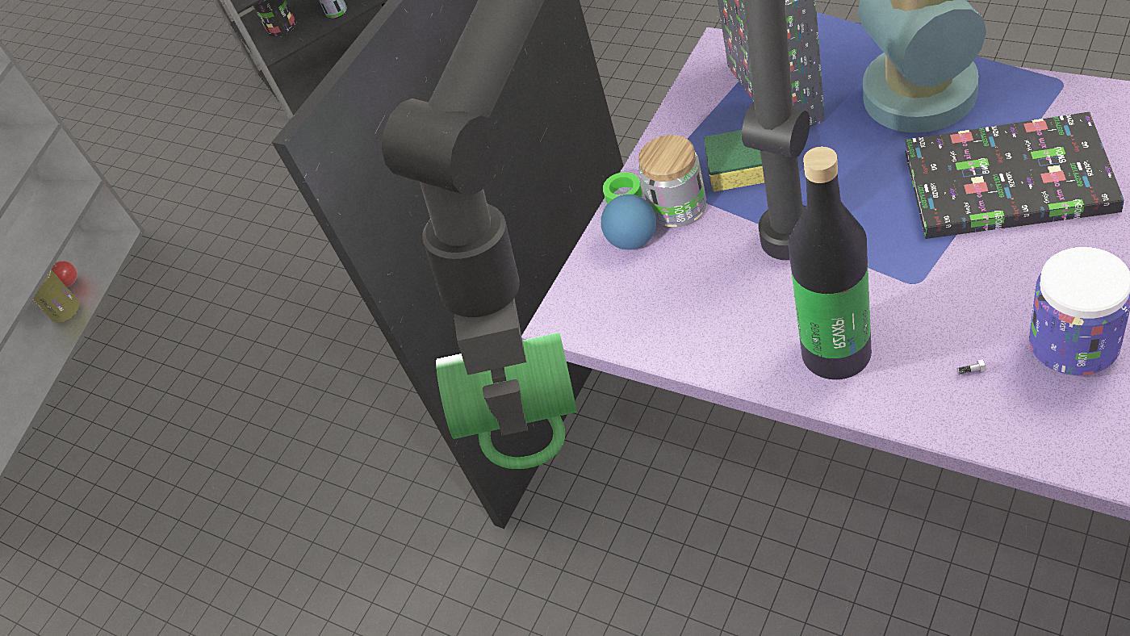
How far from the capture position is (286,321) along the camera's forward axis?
2.386 meters

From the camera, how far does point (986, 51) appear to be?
7.877 feet

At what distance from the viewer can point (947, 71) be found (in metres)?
1.392

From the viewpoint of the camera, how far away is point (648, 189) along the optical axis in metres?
1.409

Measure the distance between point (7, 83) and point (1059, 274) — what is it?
2054 millimetres

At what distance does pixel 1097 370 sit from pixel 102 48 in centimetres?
284.0

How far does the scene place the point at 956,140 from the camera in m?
1.405

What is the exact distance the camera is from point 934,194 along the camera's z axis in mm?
1361

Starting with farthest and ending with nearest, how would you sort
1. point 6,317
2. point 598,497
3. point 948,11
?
1. point 6,317
2. point 598,497
3. point 948,11

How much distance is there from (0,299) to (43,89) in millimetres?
1009

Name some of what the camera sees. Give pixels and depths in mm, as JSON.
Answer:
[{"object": "mug", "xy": [537, 395], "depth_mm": 907}]

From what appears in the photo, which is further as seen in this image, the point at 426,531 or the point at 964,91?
the point at 426,531

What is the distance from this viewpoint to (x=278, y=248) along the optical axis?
2.531 metres

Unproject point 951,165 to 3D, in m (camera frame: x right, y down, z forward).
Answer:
(0.463, -0.183, 1.383)

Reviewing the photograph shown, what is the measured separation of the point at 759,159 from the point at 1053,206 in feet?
1.134

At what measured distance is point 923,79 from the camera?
4.562 ft

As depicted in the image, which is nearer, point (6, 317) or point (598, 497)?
point (598, 497)

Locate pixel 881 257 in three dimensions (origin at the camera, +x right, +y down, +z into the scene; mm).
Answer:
(370, -70, 1347)
